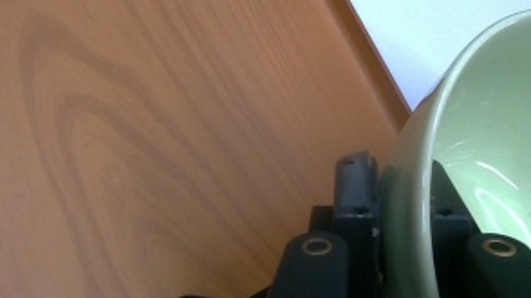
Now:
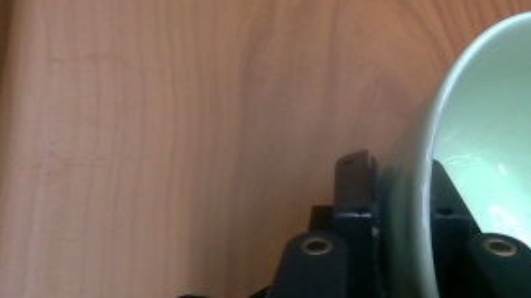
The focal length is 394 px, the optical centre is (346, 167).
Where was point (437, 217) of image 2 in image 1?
on the gripper
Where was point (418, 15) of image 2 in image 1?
out of view
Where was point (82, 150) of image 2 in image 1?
out of view
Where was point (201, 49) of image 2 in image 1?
out of view
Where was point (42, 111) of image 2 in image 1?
out of view
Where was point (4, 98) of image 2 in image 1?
out of view
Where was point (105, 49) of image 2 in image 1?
out of view
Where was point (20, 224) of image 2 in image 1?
out of view
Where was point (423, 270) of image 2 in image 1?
moved
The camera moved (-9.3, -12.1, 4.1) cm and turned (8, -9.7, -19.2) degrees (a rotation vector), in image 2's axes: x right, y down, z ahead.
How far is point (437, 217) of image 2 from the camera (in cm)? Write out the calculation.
Match in image 1: it moves with the camera, so can't triangulate
Depth by eye ≈ 7.4 cm
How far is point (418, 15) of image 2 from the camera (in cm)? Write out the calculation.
Match in image 1: out of view, so can't triangulate
Depth by eye ≈ 18.9 cm
